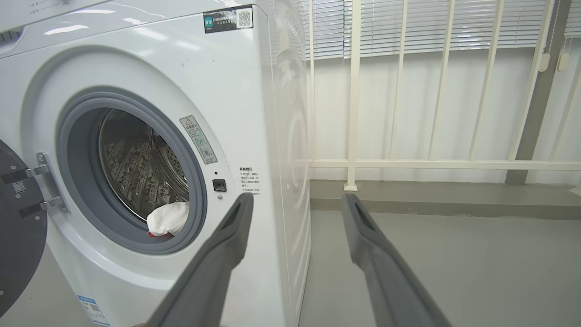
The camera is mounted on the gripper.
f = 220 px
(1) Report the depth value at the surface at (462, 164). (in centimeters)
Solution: Approximately 101.9 centimeters.
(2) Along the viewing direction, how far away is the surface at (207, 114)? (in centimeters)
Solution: Approximately 31.2 centimeters.
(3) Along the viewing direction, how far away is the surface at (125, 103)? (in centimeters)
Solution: Approximately 34.6 centimeters.
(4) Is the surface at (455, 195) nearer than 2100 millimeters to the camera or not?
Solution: Yes.
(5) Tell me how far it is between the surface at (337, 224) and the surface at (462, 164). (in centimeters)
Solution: Approximately 66.6 centimeters.
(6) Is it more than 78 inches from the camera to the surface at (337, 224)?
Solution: No.
